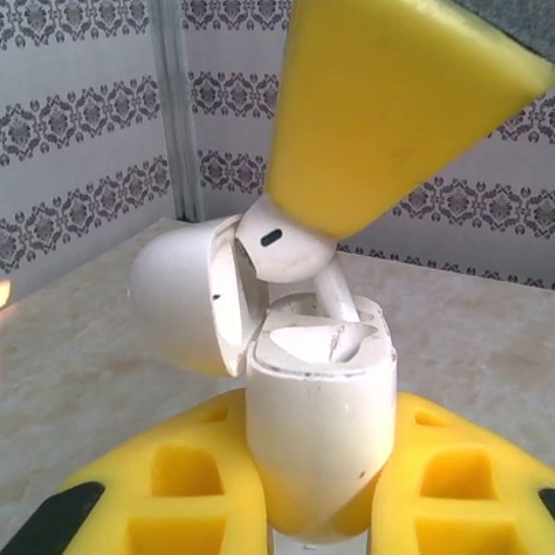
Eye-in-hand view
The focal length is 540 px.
gripper opening for the earbud:
0.016 m
depth to the open charging case:
0.074 m
range the open charging case at (318,424) to the earbud at (285,244):
0.029 m
camera range to the earbud:
0.088 m
